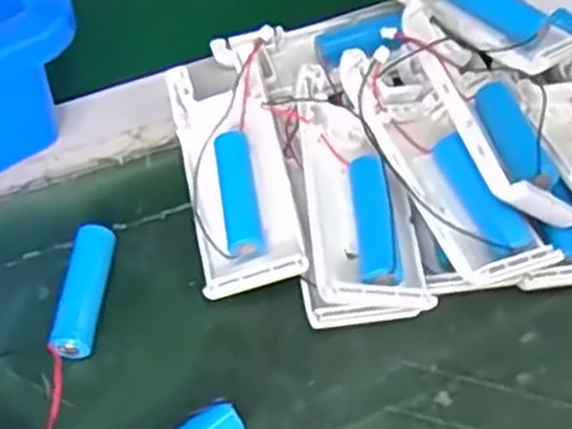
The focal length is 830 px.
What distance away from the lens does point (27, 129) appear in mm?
323

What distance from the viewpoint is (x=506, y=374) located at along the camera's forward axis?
11.53 inches

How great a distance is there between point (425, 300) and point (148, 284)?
10.3cm

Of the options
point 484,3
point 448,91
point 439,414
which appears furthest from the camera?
point 484,3

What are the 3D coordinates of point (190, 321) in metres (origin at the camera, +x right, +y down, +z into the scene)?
(-0.035, 0.039, 0.304)

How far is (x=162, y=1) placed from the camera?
958 mm

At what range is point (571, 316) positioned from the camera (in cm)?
30.5

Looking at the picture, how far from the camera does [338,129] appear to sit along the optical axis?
32.7cm

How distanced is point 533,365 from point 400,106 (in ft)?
0.359

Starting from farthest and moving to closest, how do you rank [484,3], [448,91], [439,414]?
[484,3] > [448,91] > [439,414]

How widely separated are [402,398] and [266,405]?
0.047m

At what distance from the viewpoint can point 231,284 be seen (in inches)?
11.82

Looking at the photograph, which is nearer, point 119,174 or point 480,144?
point 480,144

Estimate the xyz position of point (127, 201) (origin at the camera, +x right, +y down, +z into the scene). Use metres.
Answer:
(-0.064, -0.005, 0.330)

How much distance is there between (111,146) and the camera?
13.65 inches

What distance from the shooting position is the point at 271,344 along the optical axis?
0.297 meters

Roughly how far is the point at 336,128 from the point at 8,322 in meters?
0.144

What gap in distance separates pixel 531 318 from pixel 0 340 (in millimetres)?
192

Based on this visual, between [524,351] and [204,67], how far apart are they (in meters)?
0.185

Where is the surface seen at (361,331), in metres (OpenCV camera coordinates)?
(0.027, 0.042, 0.300)

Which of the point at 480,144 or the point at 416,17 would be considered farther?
the point at 416,17

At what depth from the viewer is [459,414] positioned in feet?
0.930

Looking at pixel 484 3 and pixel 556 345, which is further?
pixel 484 3
